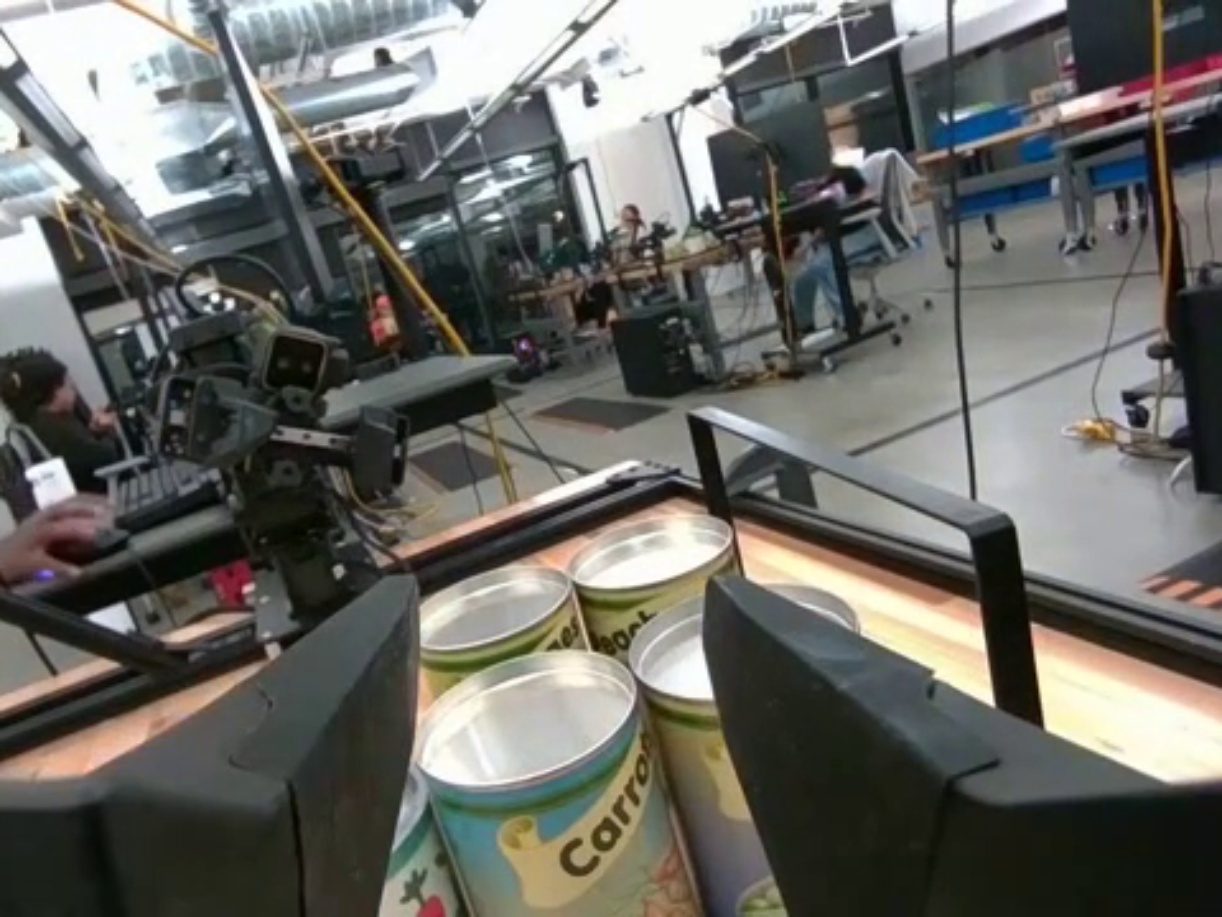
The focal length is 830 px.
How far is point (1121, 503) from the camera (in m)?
2.180
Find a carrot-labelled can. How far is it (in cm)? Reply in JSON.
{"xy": [563, 762], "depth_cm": 21.1}
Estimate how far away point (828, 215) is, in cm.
417.3
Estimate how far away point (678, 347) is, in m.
4.733
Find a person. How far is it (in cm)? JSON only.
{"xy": [31, 396], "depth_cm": 341.7}
